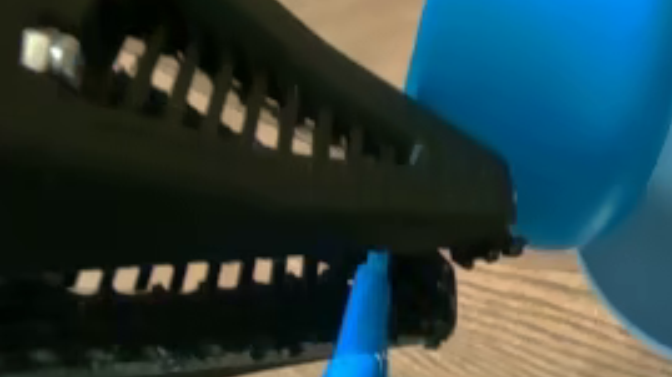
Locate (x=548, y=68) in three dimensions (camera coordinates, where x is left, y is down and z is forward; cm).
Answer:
(-3.3, -1.8, 12.2)

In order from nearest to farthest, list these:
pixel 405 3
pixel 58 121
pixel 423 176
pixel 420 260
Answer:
pixel 58 121 < pixel 423 176 < pixel 420 260 < pixel 405 3

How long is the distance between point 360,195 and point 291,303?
1.01 inches

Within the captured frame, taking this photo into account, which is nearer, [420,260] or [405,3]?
[420,260]

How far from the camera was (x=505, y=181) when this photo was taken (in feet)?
0.368

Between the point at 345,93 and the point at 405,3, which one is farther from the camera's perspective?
the point at 405,3

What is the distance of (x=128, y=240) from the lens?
88 mm

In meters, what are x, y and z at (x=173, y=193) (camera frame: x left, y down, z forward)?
(0.016, 0.000, 0.086)

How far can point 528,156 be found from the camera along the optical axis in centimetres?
12.6

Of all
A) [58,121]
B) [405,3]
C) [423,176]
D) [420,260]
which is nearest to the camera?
[58,121]

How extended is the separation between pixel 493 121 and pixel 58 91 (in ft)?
0.222

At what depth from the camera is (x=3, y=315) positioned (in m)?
0.105

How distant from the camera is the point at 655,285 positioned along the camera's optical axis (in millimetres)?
224

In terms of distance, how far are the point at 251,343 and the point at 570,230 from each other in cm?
5.9

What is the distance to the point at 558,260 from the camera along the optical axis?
381mm

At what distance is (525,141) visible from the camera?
12.5 centimetres

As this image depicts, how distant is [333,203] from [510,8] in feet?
0.158

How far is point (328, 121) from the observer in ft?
0.349

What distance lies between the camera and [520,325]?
0.381m

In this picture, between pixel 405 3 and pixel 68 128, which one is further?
pixel 405 3

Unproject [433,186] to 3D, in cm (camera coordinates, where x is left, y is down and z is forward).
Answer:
(-1.3, 0.0, 10.4)

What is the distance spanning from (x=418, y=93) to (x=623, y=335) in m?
0.241
